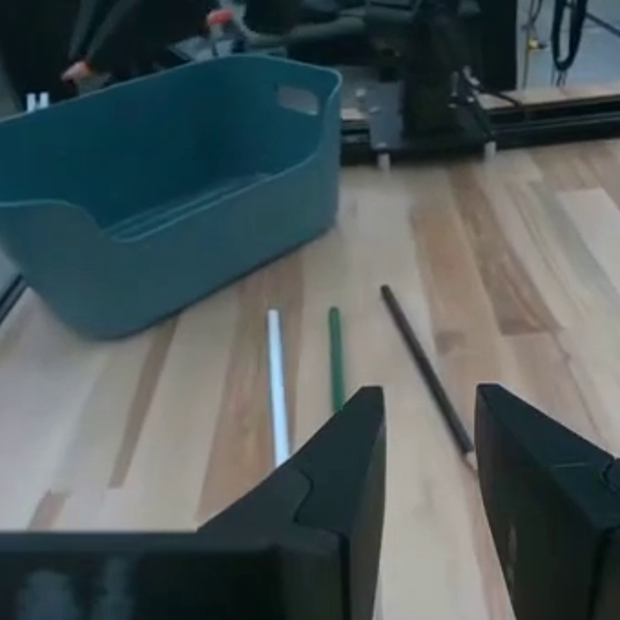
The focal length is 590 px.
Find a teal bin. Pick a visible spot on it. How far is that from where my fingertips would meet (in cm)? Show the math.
Where the fingertips would meet: pixel (431, 405), depth ≈ 10.9 cm
Teal bin: pixel (150, 185), depth ≈ 54.7 cm
Ahead = object depth − fingertip depth = 54.7 − 10.9 = 43.8 cm
Right of the fingertips ≈ -21.8 cm
Down from the fingertips ≈ -12.9 cm
Distance = √(ahead² + right² + down²) = √(43.8² + (-21.8)² + (-12.9)²) = 50.6 cm
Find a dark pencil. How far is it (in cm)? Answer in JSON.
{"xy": [434, 385], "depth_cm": 34.9}
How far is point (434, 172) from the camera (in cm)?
59.1
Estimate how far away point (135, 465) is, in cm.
32.4
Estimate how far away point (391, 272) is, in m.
0.456
